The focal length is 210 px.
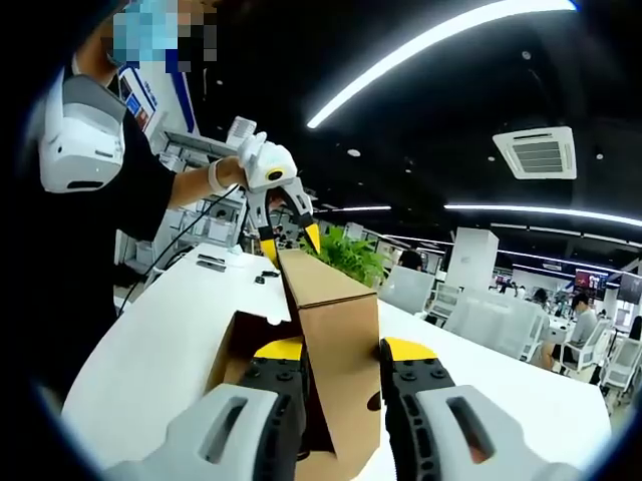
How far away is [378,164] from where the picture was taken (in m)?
3.534

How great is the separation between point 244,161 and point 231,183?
4.39 inches

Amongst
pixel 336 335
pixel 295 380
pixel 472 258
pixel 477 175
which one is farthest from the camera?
pixel 472 258

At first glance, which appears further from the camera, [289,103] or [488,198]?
[488,198]

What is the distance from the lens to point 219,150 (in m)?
2.257

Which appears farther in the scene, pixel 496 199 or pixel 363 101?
pixel 496 199

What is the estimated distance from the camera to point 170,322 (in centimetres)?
33.3

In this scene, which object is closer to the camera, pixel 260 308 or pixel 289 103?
pixel 260 308

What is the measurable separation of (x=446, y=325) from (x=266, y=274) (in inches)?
39.59

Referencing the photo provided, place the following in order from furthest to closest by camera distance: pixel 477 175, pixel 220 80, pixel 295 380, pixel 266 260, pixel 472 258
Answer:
pixel 472 258
pixel 477 175
pixel 220 80
pixel 266 260
pixel 295 380

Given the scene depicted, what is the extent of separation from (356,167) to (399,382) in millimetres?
4153

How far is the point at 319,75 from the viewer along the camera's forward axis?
1.810 m

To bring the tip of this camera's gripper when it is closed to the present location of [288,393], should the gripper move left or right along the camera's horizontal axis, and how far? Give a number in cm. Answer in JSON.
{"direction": "left", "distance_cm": 2.9}

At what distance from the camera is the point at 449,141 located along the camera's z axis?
2.231 m

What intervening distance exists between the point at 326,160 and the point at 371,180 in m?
1.034

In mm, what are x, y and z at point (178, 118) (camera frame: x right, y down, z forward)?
(-2297, -1812, 1965)

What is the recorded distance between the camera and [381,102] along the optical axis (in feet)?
6.644

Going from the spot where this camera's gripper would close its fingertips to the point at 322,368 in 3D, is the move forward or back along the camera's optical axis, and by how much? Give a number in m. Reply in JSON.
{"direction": "back", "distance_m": 0.029}

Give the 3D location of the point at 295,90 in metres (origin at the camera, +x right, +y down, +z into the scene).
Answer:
(-0.540, -1.964, 2.133)

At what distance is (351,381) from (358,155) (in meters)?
3.723

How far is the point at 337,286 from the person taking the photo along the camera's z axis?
12.4 cm

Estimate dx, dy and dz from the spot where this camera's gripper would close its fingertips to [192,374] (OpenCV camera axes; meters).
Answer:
(-0.244, 0.152, 0.101)

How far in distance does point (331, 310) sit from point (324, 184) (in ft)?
16.901

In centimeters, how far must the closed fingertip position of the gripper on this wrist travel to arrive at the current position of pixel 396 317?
95.3

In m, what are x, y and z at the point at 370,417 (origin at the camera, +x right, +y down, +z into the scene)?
(0.023, 0.119, 0.108)

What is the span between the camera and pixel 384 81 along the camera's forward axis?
1.684m

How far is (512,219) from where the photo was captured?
11.379ft
